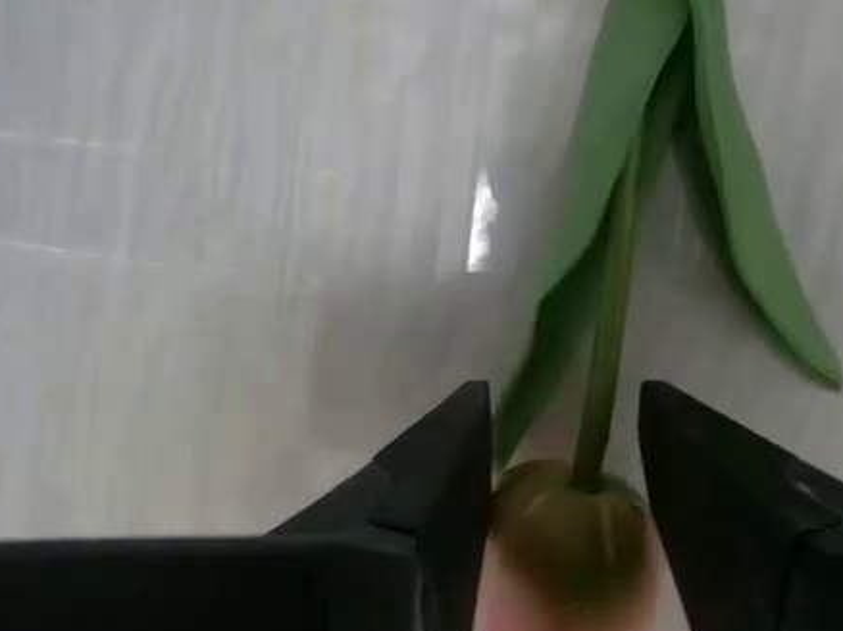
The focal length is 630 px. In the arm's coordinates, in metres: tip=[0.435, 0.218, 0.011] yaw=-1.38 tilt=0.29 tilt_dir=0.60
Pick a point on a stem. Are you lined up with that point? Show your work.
Stem: at (609, 318)
Where the gripper would land: (567, 405)
Offset right in the picture ≈ 0.007 m
Offset up in the picture ≈ 0.017 m
Picture right, in the arm's axes = (cos(yaw), sin(yaw)) = (cos(-1.38), sin(-1.38)) = (0.190, -0.982)
Picture up, in the arm's axes = (-sin(yaw), cos(yaw)) = (0.982, 0.190)
Move = offset right · picture right + offset up · picture up = 0.007 · (0.190, -0.982) + 0.017 · (0.982, 0.190) = (0.018, -0.004) m
Goal = tip + move = (0.435, 0.218) + (0.018, -0.004) = (0.453, 0.214) m
Distance to move = √(0.018² + (-0.004)²) = 0.018 m
Lined up (within 0.02 m)? 0.018 < 0.02, so yes
